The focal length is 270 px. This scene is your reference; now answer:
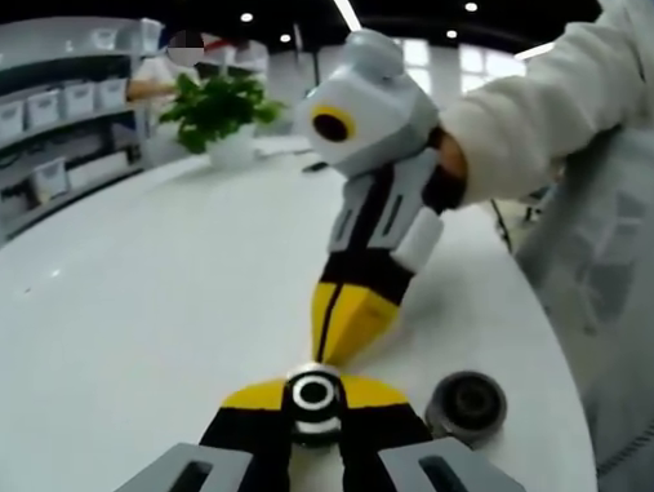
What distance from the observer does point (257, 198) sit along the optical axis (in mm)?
457

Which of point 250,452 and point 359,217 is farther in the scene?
point 359,217

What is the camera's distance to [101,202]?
605 millimetres

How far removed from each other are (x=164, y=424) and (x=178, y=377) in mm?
35

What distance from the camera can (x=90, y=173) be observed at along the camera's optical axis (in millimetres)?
1621

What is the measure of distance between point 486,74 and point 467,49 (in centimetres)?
58.1

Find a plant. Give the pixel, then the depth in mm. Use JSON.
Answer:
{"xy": [218, 112], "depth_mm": 631}

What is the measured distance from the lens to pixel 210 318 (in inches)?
7.35

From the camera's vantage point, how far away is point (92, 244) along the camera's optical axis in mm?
323

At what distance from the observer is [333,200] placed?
42.1cm

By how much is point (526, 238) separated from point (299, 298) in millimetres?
260

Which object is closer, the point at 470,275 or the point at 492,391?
the point at 492,391

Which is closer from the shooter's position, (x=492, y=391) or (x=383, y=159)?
(x=492, y=391)

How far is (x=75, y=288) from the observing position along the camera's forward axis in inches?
8.45

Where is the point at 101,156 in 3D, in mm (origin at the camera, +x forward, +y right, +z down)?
(1904, -2185, -908)

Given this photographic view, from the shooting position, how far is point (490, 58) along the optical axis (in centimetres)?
356.8

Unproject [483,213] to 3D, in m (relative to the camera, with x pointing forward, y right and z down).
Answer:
(0.373, 0.242, -0.051)

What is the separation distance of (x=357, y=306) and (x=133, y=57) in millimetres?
2689
